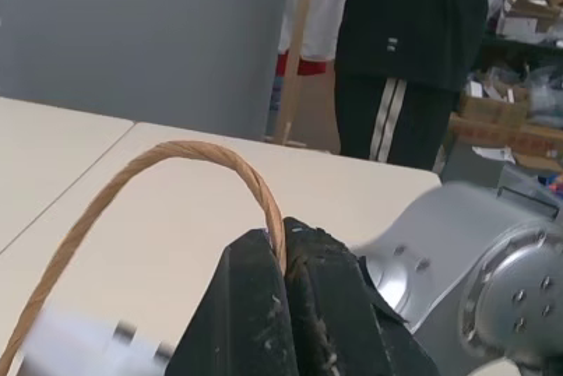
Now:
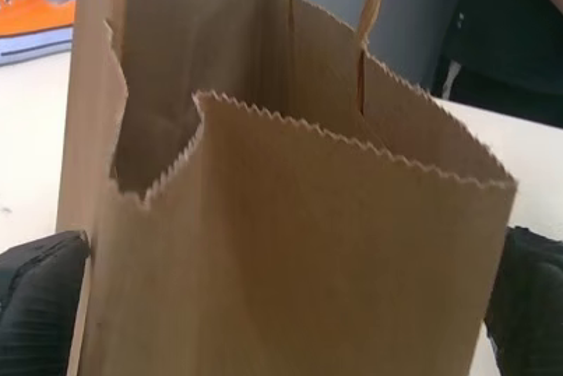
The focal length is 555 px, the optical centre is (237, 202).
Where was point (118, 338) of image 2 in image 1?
out of view
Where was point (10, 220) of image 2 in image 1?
out of view
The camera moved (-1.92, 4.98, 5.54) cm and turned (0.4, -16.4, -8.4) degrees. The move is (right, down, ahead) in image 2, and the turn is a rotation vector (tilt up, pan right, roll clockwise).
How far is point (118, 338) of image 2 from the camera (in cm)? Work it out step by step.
In image 1: out of view, so can't triangulate
Estimated depth ≈ 7.7 cm
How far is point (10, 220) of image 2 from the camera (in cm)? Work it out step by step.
In image 1: out of view, so can't triangulate
Estimated depth ≈ 30.6 cm
